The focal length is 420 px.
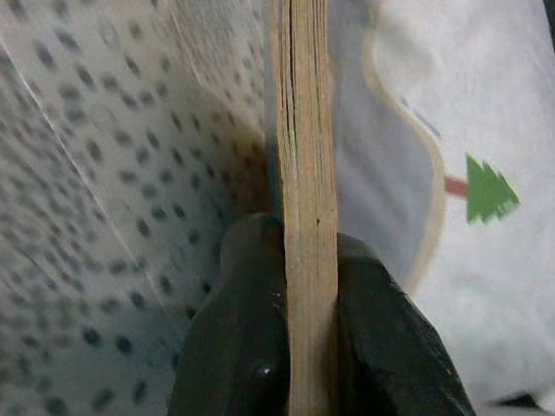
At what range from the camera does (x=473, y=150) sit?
245 millimetres

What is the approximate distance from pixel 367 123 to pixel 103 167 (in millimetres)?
187

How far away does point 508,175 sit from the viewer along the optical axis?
9.79 inches

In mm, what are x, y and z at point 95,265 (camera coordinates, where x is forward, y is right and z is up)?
(128, -57, -18)

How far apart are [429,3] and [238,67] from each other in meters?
0.133

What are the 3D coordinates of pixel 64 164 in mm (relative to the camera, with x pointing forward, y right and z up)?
(126, -66, 13)

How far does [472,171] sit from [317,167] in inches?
7.92

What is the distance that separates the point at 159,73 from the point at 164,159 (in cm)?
3.6

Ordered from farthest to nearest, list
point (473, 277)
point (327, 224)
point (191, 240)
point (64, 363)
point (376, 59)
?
point (376, 59) > point (473, 277) > point (191, 240) > point (64, 363) > point (327, 224)

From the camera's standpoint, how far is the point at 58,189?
123 mm

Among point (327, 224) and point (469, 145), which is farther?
point (469, 145)

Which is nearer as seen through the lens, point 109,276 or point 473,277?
point 109,276

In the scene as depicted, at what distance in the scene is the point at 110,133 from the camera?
0.465 ft

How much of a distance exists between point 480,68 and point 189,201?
0.196 m

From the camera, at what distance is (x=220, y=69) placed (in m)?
0.206

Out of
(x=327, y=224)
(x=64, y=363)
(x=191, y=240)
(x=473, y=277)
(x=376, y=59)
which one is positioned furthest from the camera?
(x=376, y=59)

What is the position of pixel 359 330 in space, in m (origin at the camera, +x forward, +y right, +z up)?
(0.063, 0.013, -0.019)

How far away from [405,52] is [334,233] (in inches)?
9.08

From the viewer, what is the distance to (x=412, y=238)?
247 millimetres

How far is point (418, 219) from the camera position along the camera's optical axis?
0.812 feet

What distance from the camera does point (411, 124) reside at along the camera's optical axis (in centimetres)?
25.6

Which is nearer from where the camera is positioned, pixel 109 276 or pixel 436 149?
pixel 109 276

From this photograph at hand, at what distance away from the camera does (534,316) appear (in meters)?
0.254
